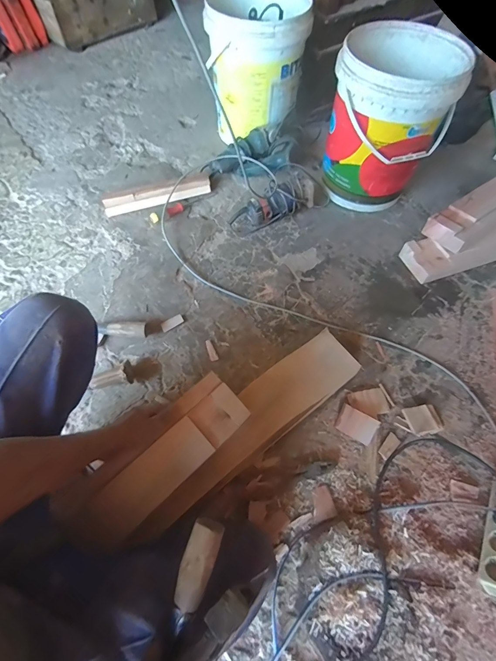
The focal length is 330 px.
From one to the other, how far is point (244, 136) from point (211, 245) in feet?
1.42

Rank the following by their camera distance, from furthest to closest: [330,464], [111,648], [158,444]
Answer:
1. [330,464]
2. [158,444]
3. [111,648]

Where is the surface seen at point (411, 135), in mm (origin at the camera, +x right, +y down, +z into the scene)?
(402, -479, 821)

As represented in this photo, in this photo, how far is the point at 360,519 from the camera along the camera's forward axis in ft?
1.97

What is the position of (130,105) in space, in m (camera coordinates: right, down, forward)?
(-0.467, -0.897, 1.329)

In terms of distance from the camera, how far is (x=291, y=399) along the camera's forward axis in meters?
0.68

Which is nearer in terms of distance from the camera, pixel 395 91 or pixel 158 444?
pixel 158 444

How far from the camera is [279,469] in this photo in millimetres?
674

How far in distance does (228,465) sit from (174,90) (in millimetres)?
1511

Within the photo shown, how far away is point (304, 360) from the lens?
2.381 feet

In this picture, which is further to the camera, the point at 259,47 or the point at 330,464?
the point at 259,47

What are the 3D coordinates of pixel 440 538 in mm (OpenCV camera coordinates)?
(349, 377, 604)

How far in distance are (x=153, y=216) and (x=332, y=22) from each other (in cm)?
83.5

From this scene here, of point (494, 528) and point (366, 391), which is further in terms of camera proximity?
point (366, 391)

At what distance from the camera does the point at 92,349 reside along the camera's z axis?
1.673 feet

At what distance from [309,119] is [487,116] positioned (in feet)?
1.97

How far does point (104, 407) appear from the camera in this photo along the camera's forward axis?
73.5 cm

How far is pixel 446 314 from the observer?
33.71 inches

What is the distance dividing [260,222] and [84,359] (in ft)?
2.27

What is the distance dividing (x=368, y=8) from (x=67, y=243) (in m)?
1.22

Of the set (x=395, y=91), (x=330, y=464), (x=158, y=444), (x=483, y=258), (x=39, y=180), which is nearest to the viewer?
(x=158, y=444)

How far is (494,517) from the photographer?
0.58 m

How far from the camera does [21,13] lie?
1.46m
